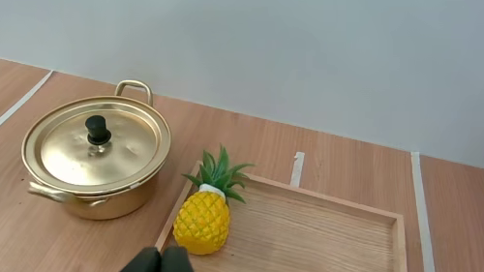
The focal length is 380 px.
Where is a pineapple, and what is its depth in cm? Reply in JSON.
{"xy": [201, 221], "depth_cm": 37.4}
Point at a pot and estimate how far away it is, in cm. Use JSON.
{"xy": [94, 155], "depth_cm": 42.1}
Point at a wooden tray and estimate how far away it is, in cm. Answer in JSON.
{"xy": [312, 259], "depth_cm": 41.2}
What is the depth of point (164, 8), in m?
0.520
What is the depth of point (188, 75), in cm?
58.7
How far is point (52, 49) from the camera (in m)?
0.636
